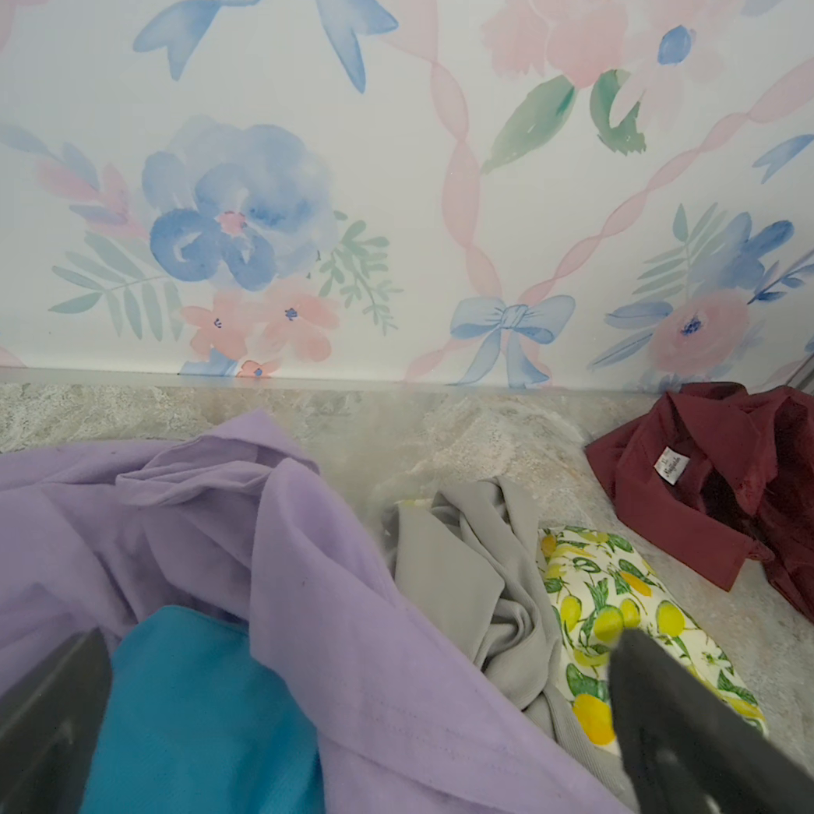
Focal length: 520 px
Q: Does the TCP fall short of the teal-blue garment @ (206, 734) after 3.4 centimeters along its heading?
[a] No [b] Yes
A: b
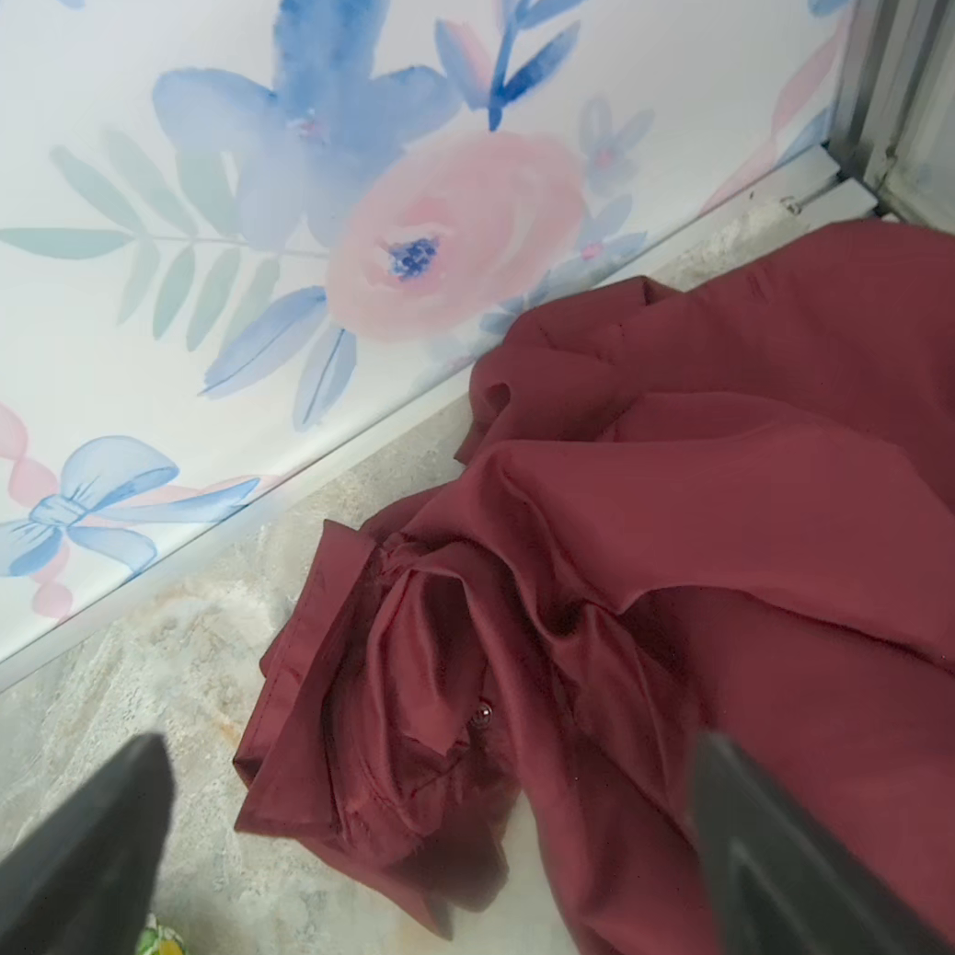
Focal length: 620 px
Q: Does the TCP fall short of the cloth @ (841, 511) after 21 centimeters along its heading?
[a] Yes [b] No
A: b
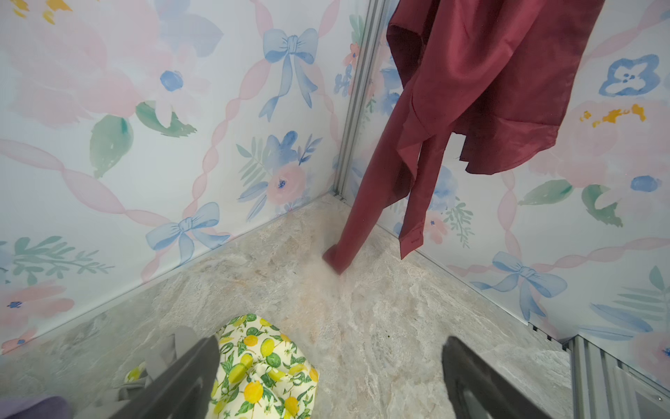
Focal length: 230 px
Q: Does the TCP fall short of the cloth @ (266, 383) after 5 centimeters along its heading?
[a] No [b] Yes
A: b
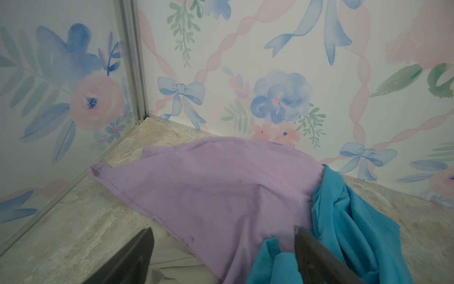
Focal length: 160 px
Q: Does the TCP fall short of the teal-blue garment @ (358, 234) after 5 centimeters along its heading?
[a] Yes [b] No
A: a
